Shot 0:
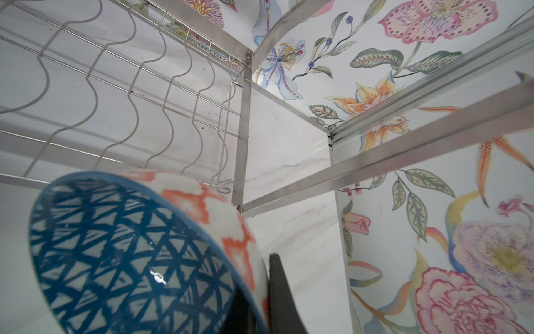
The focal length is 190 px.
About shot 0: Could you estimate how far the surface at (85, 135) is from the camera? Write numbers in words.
Twenty-one centimetres.
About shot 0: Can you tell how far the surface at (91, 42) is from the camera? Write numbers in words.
Twenty-four centimetres.
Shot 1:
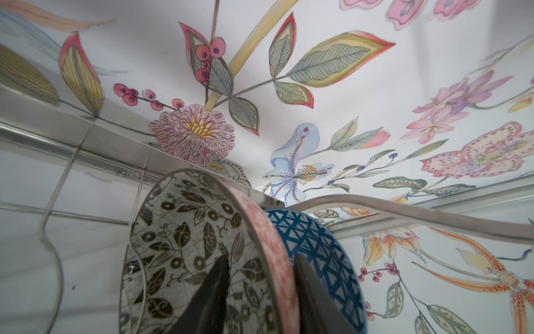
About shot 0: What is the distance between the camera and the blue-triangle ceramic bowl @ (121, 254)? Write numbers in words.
Eleven centimetres.
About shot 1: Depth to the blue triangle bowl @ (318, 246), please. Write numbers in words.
Thirteen centimetres.
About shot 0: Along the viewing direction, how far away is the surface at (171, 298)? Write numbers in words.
Eleven centimetres.
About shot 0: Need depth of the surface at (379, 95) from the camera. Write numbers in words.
Forty-eight centimetres.
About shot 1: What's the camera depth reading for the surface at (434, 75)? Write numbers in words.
Eighteen centimetres.
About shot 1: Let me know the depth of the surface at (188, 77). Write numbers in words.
Sixteen centimetres.
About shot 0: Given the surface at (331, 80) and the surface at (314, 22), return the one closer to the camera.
The surface at (314, 22).
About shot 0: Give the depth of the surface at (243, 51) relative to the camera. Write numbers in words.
Thirty-four centimetres.
